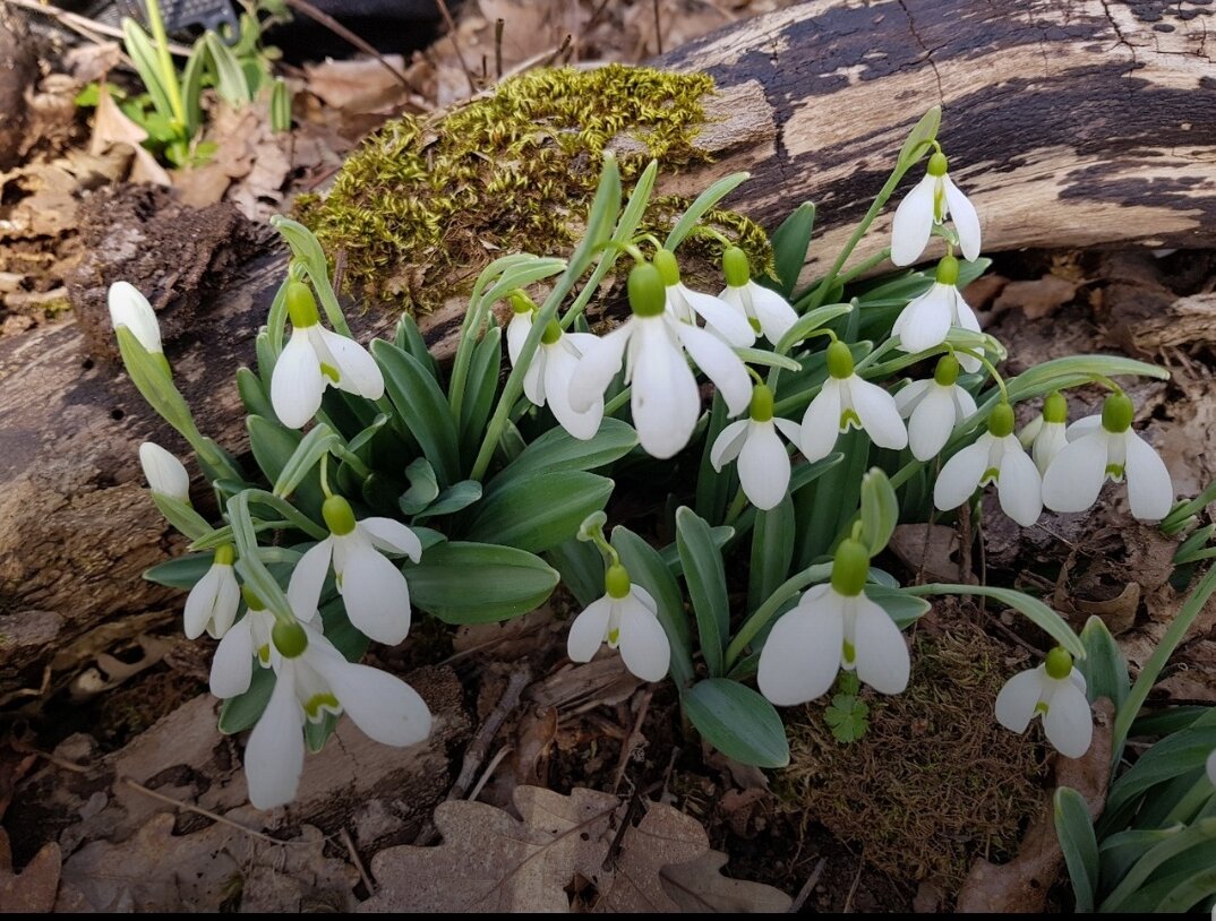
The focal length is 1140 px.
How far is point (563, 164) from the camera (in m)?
0.302
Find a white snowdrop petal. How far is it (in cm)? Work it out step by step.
Position in the image: (276, 747)
Edges: (266, 808), (289, 664)
Size in the image = √((289 - 266)² + (808 - 664)²) = 146 px
Physical size ≈ 2.5 cm
Distance from the camera = focal length · physical size / size in the image = 1140 · 2.5 / 146 = 19.5 cm
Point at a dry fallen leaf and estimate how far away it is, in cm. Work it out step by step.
Position in the image: (561, 859)
Edges: (375, 859), (787, 900)
Size in the image = √((787 - 375)² + (900 - 859)²) = 414 px
Physical size ≈ 9.2 cm
Distance from the camera = focal length · physical size / size in the image = 1140 · 9.2 / 414 = 25.3 cm
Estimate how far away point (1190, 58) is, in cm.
32.4
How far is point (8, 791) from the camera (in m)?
0.280
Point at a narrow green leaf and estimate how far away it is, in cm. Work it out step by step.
Position in the image: (737, 722)
Edges: (692, 688), (788, 760)
Size in the image = √((788 - 692)² + (760 - 688)²) = 120 px
Physical size ≈ 2.6 cm
Distance from the camera = focal length · physical size / size in the image = 1140 · 2.6 / 120 = 24.7 cm
